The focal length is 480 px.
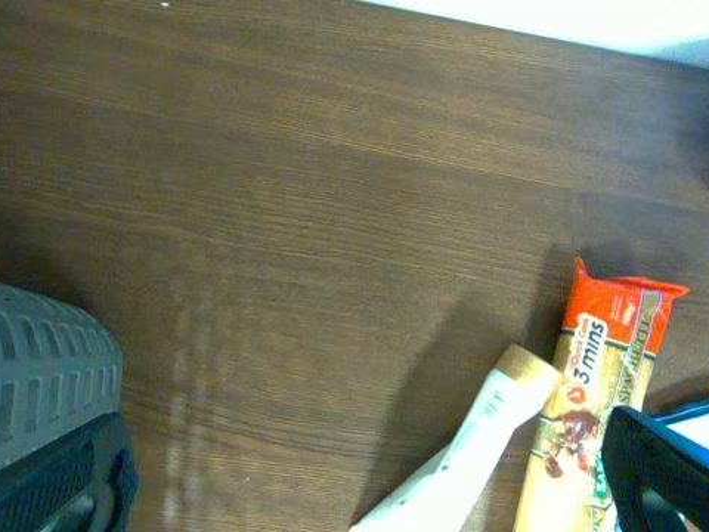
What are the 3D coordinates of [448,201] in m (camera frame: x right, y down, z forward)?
(0.087, -0.060, 0.443)

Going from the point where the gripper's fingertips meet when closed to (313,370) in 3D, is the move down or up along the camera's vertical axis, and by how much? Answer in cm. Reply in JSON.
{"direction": "down", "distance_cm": 5.6}

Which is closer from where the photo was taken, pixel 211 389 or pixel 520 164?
pixel 211 389

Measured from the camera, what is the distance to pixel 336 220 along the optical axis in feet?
1.43

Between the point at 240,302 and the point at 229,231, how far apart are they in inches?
2.51

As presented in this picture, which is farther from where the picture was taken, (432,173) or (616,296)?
(432,173)

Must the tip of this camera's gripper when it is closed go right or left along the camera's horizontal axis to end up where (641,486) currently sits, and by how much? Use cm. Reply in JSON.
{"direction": "right", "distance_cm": 4.8}

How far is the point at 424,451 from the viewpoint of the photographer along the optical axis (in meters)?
0.41

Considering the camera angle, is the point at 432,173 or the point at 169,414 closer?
the point at 169,414

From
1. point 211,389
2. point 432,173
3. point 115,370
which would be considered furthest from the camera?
point 432,173

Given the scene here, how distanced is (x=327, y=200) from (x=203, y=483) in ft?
0.86

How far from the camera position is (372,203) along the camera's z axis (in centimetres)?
43.9

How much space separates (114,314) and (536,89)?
1.448 feet

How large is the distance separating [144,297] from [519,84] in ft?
1.31

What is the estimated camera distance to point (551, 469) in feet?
1.24

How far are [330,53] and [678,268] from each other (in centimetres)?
39.0

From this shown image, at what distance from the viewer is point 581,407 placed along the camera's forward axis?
0.38 meters

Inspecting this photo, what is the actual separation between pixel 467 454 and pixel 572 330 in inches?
5.45

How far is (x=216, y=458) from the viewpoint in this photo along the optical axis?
40.3 cm

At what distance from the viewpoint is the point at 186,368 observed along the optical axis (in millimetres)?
412

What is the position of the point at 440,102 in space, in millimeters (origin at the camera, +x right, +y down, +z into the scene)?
(83, -156, 455)

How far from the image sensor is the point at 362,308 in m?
0.42

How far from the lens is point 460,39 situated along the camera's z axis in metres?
0.47

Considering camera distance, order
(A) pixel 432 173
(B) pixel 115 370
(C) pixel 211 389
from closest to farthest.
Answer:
(B) pixel 115 370 < (C) pixel 211 389 < (A) pixel 432 173

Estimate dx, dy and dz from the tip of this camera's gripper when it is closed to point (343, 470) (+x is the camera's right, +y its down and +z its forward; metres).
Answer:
(-0.012, 0.139, 0.311)

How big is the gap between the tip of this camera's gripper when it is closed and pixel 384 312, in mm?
332

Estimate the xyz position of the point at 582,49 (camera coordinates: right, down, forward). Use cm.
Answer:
(22.9, -21.7, 47.0)
